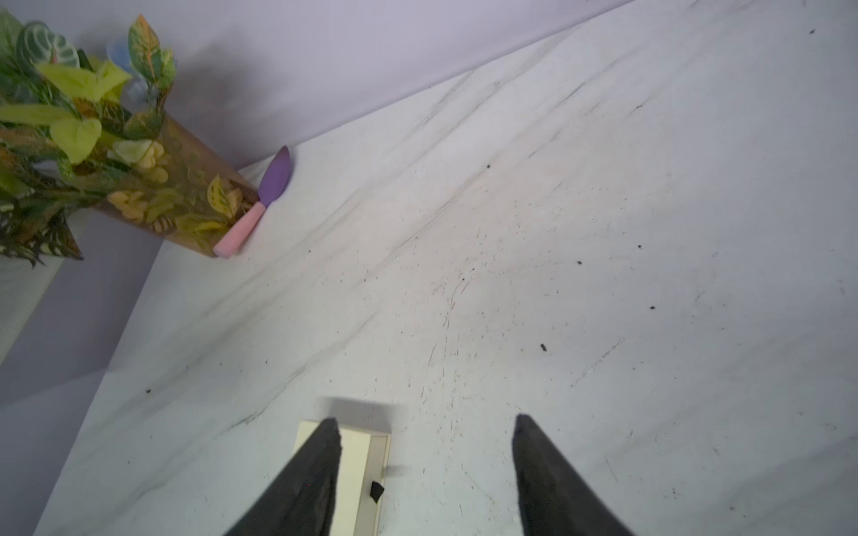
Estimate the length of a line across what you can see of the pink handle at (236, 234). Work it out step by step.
Real span: about 10.6 cm
Edge pixels: (219, 256), (262, 204)
Apparent span = sqrt((262 - 219)^2 + (256 - 204)^2) = 67 px
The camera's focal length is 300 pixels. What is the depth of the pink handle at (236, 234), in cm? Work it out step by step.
Depth = focal length * real span / apparent span = 300 * 10.6 / 67 = 47.5 cm
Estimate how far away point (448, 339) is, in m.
0.297
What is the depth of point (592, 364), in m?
0.240
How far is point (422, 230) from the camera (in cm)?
36.7
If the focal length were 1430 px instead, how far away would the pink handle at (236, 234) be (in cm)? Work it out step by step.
Depth = focal length * real span / apparent span = 1430 * 10.6 / 67 = 226.2 cm
